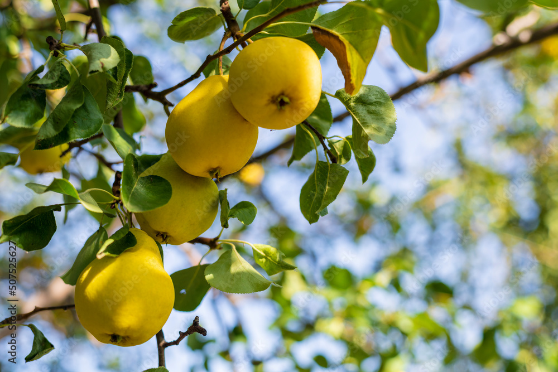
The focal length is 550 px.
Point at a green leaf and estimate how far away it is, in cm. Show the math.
Position in the image: (67, 191)
Edge pixels: (25, 183), (102, 209)
Size in the image = sqrt((102 - 25)^2 + (209 - 183)^2) = 81 px
Real size: about 5.5 cm
Distance = focal length * real size / size in the image = 550 * 5.5 / 81 = 37.3 cm
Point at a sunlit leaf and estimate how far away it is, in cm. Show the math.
Position in the image: (235, 274)
Edge pixels: (207, 266), (269, 285)
Size in the image = sqrt((269 - 207)^2 + (285 - 266)^2) = 65 px
Real size: about 5.2 cm
Distance = focal length * real size / size in the image = 550 * 5.2 / 65 = 44.0 cm
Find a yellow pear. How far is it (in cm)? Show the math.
Position in the image: (125, 294)
Edge pixels: (97, 339), (155, 244)
Size in the image = sqrt((155 - 97)^2 + (339 - 244)^2) = 111 px
Real size: about 7.8 cm
Distance = focal length * real size / size in the image = 550 * 7.8 / 111 = 38.6 cm
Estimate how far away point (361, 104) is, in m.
0.43
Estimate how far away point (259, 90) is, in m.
0.36
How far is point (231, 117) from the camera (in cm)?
38.9
